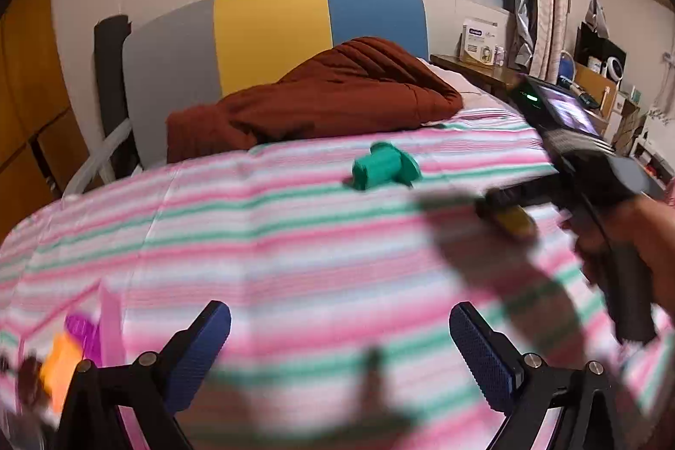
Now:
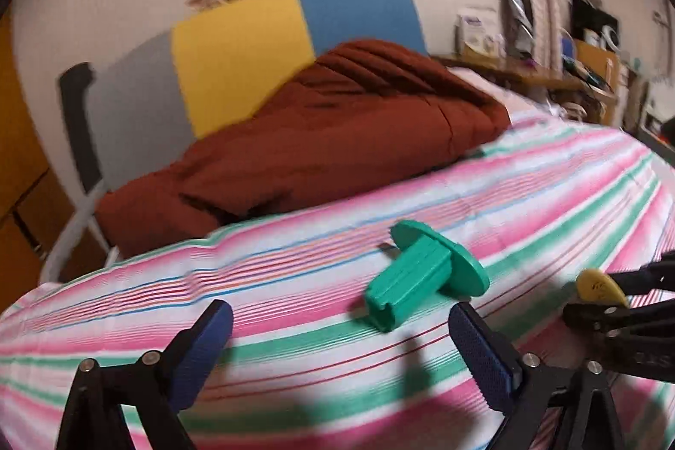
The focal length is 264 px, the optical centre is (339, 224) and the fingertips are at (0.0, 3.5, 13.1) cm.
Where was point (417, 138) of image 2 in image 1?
[394, 105]
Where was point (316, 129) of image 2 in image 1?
[331, 92]
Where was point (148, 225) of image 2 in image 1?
[205, 136]
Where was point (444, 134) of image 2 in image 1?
[412, 104]
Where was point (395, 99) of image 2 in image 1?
[387, 82]
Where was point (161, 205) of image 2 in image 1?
[218, 124]
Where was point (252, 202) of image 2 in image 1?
[286, 130]
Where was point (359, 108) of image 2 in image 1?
[360, 84]
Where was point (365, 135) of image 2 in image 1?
[363, 99]
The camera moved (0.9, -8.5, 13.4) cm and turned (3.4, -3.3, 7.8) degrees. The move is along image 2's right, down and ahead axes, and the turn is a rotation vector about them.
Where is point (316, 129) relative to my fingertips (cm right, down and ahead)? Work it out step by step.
In image 1: (331, 92)
Lens distortion: too large to triangulate
Estimated depth ~ 24.6 cm
Right of the camera ~ -2.2 cm
Down from the camera ~ -9.3 cm
Offset = (right, down, depth) - fingertips = (-2.2, -9.3, 24.6) - (0.0, 3.5, 13.1) = (-2.2, -12.8, 11.5) cm
Between the fingers? no
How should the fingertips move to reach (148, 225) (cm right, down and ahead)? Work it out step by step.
In image 1: (205, 136)
Lens distortion: too large to triangulate
Estimated depth ~ 22.9 cm
Right of the camera ~ -20.5 cm
Down from the camera ~ 0.1 cm
Offset = (right, down, depth) - fingertips = (-20.5, 0.1, 22.9) - (0.0, 3.5, 13.1) = (-20.5, -3.4, 9.8) cm
Between the fingers? no
